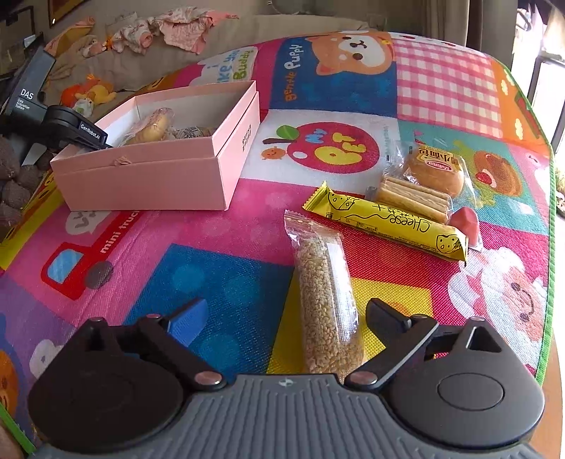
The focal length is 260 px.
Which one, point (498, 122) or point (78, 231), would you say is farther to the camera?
point (498, 122)

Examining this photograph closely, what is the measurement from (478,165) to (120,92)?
1.576 m

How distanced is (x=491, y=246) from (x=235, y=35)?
1.147 metres

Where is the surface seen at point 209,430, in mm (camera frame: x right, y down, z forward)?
(-15, 37, 40)

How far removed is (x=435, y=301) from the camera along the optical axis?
160mm

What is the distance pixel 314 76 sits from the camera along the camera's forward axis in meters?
0.361

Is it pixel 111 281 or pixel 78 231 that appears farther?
pixel 78 231

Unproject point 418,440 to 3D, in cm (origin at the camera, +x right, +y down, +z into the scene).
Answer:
(2.5, 3.9, 3.5)

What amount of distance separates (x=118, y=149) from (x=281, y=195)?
0.153m

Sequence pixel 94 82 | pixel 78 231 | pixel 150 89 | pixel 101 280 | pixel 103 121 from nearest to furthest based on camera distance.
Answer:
pixel 101 280, pixel 78 231, pixel 103 121, pixel 150 89, pixel 94 82

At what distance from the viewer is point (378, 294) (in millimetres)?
166

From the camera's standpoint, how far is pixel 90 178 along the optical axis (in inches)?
7.69

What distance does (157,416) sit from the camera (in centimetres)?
4.0

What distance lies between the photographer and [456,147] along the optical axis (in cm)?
30.5

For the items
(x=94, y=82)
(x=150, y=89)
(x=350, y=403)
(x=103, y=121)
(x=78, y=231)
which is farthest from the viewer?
(x=94, y=82)

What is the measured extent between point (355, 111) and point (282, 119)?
11.1 cm

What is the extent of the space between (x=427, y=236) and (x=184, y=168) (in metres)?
0.191

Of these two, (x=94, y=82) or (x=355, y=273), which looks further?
(x=94, y=82)

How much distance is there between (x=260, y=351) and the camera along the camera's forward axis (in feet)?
0.460

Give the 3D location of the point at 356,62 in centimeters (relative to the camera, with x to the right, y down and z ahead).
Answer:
(11.2, -28.5, 34.5)

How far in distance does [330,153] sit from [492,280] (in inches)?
8.66

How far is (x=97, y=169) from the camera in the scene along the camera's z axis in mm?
188

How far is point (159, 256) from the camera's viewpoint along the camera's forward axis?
18.7cm
